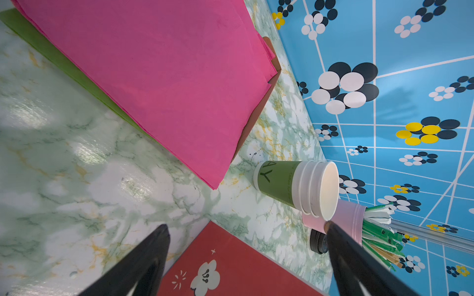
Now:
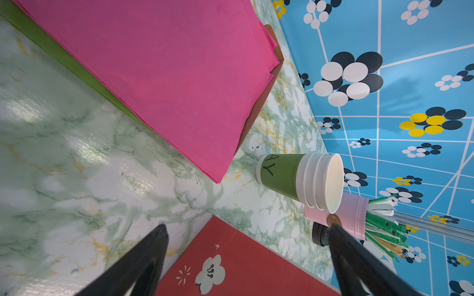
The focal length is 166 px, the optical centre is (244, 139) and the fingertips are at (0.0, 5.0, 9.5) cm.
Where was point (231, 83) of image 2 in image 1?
[229, 92]
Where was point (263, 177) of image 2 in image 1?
[260, 184]
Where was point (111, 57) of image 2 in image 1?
[115, 70]
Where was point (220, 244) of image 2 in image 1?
[216, 249]
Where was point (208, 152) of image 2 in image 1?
[205, 159]
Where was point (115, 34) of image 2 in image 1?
[119, 49]
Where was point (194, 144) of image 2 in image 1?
[192, 151]
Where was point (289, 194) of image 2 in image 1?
[285, 200]
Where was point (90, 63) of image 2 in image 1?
[96, 76]
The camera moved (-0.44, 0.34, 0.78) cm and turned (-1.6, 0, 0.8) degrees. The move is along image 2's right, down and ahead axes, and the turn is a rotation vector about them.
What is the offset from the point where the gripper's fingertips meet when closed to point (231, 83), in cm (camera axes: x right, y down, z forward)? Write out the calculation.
In image 1: (229, 92)
Lens distortion: small
With the camera's turn undone = (229, 92) rotated by (1.6, 0, -0.8) degrees = (228, 87)
Shift in y = 87 - 83 = 4 px, too small to triangulate
Depth by eye ≈ 22.8 cm
Right of the camera ≈ -1.8 cm
Down from the camera ≈ -7.2 cm
Offset = (right, down, depth) - fingertips = (-1.8, -7.2, 22.8) - (0.0, 5.0, 9.5) = (-1.8, -12.2, 13.3) cm
Would closing now pinch that exact spot? no
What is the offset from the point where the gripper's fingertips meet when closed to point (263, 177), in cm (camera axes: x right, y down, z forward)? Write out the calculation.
In image 1: (260, 184)
Lens distortion: small
With the camera's turn undone = (260, 184) rotated by (1.6, 0, -0.8) degrees = (260, 179)
Shift in x = 260 - 263 = -3 px, too small to triangulate
Depth by eye ≈ 33.0 cm
Right of the camera ≈ 3.7 cm
Down from the camera ≈ 7.2 cm
Offset = (right, down, depth) - fingertips = (3.7, 7.2, 33.0) - (0.0, 5.0, 9.5) = (3.7, 2.2, 23.5) cm
Would closing now pinch that exact spot? no
